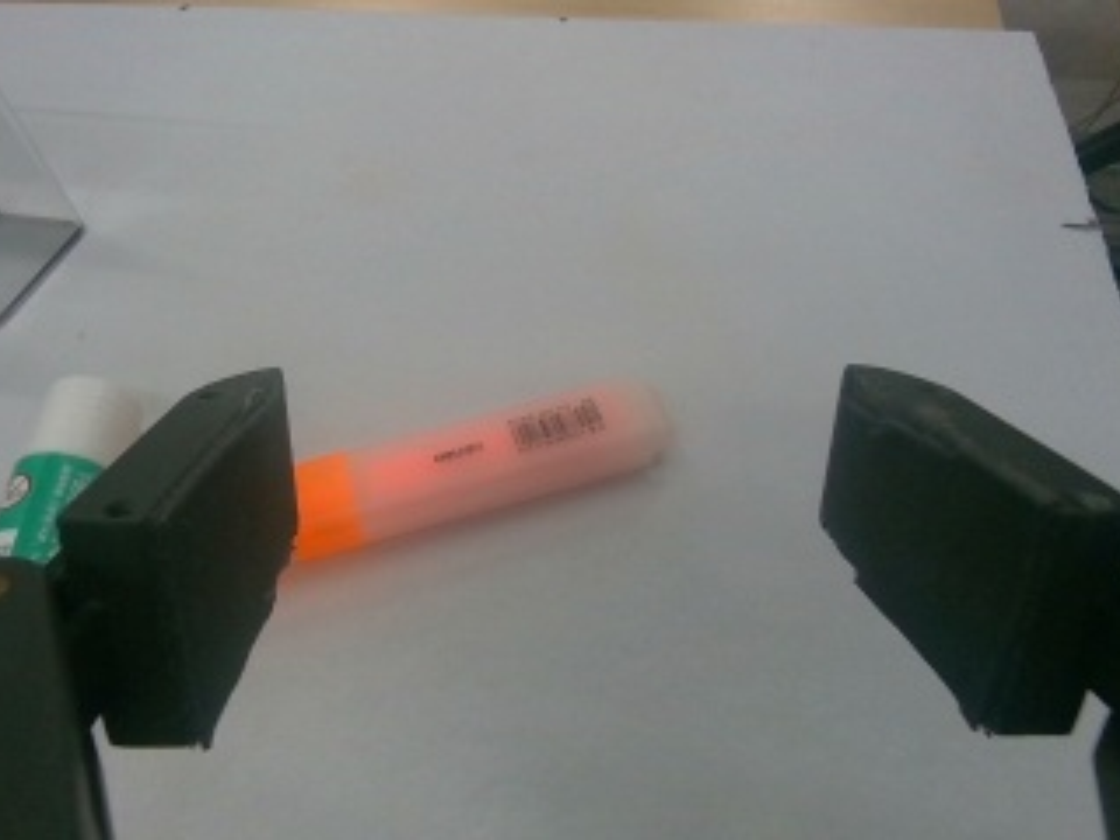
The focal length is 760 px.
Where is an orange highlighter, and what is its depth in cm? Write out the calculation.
Position in the image: (484, 463)
Edge pixels: (462, 423), (486, 511)
Apparent span = √((486 - 462)² + (511 - 423)²) = 91 px
Physical span ≈ 2.3 cm
Depth = focal length × physical span / apparent span = 760 × 2.3 / 91 = 19.2 cm
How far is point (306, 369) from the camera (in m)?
0.233
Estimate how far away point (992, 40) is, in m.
0.313
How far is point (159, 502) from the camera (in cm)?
6.9
